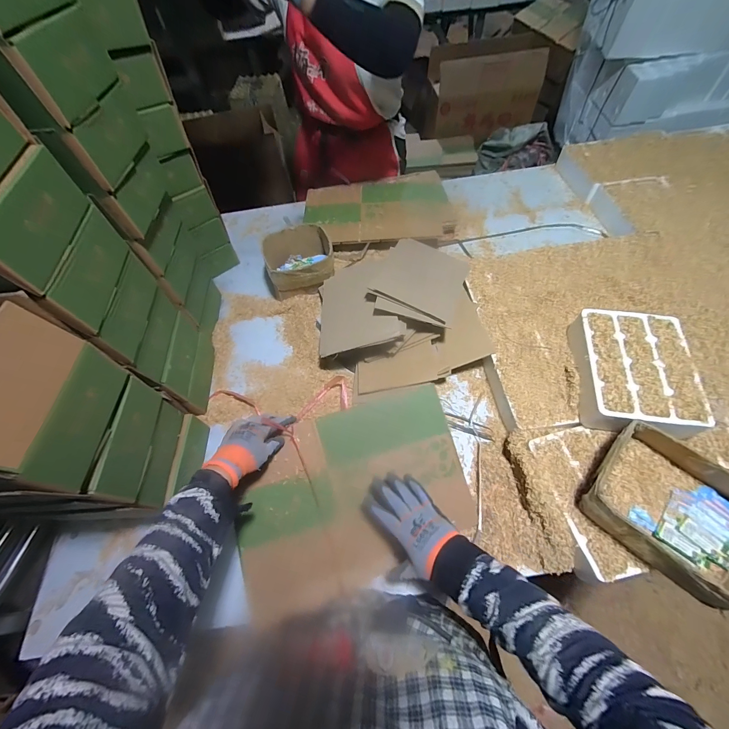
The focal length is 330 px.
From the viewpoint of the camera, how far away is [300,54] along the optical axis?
89.1 centimetres

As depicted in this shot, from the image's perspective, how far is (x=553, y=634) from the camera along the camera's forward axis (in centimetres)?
35.3

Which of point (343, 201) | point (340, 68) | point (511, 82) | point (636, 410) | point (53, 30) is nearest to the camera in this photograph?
point (53, 30)

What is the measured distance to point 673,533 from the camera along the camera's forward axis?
1.731ft

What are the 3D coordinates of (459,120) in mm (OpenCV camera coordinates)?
(598, -1531, 2055)

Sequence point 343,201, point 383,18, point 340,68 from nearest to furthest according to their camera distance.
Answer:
point 383,18 < point 340,68 < point 343,201

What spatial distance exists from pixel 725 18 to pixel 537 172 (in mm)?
1113

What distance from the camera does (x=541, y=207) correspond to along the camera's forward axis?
3.642ft

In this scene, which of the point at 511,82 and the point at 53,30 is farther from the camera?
the point at 511,82

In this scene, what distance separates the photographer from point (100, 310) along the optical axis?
1.666 ft

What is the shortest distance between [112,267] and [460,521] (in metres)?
0.756

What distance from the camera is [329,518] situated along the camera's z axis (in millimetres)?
627

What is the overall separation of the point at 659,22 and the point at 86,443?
238.8 cm

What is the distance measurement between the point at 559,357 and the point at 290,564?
691mm

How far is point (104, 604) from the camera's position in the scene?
0.322 m

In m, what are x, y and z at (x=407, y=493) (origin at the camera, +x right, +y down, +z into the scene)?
(0.072, 0.213, 0.543)

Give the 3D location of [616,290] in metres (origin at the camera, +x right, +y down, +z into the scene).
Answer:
(0.616, -0.182, 0.800)

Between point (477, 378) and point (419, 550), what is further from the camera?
point (477, 378)

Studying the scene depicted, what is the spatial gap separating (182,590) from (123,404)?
0.306 m

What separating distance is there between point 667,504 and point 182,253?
3.548 feet

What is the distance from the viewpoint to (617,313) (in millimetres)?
689

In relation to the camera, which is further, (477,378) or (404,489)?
(477,378)

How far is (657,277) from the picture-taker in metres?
0.815
